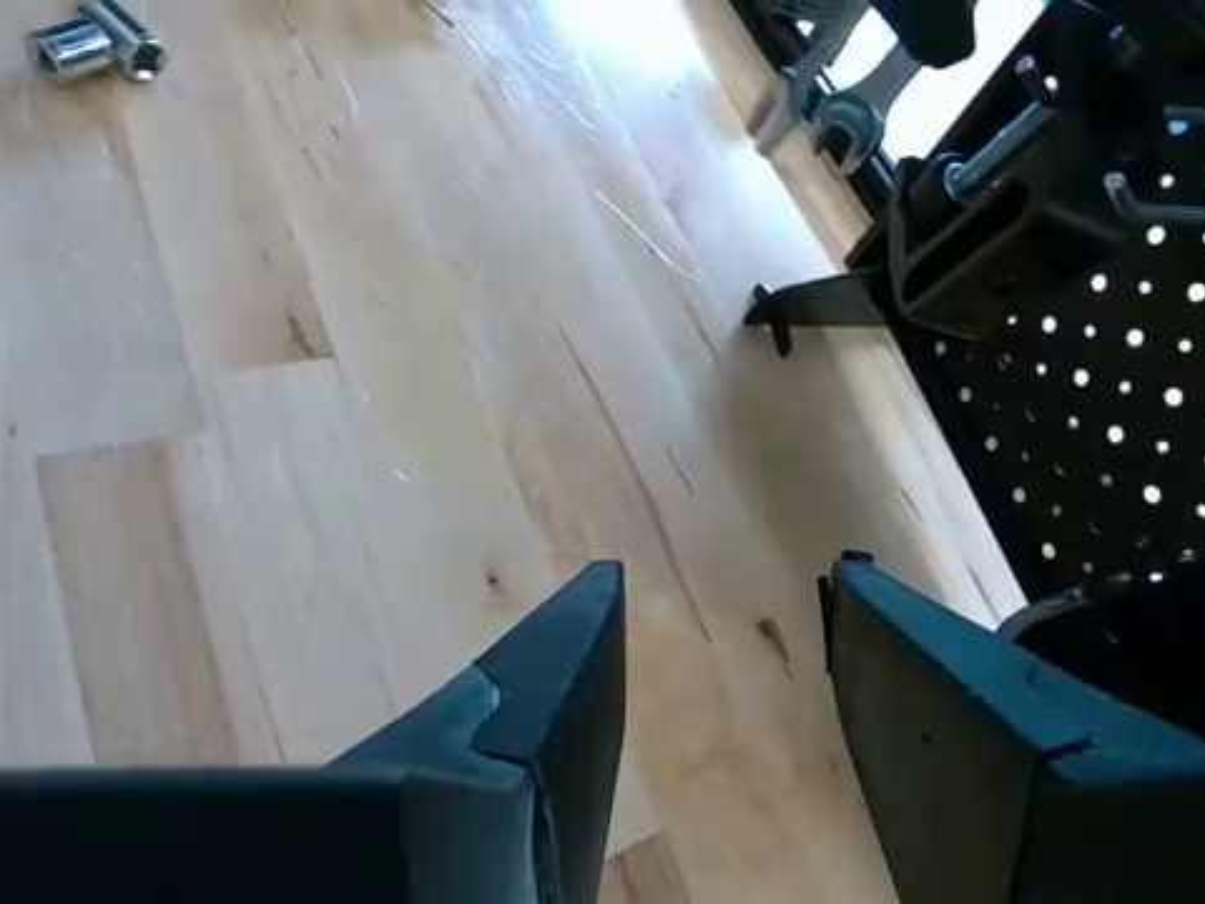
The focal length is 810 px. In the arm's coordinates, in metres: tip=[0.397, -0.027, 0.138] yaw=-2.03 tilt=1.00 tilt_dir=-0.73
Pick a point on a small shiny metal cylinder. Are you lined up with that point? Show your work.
Small shiny metal cylinder: at (69, 48)
Where the gripper would land, going straight down: (477, 799)
Offset right in the image ~ -0.176 m
Offset up in the image ~ 0.223 m
Image right, in the arm's axes = (cos(yaw), sin(yaw)) = (cos(-2.03), sin(-2.03)) = (-0.443, -0.896)
Image up, in the arm's axes = (-sin(yaw), cos(yaw)) = (0.896, -0.443)
Move = offset right * image right + offset up * image up = -0.176 * (-0.443, -0.896) + 0.223 * (0.896, -0.443) = (0.278, 0.059) m
New position = tip + move = (0.397, -0.027) + (0.278, 0.059) = (0.675, 0.032) m
Distance to move = sqrt(0.278**2 + 0.059**2) = 0.284 m
Lined up (within 0.02 m)? 0.284 >= 0.02, so no
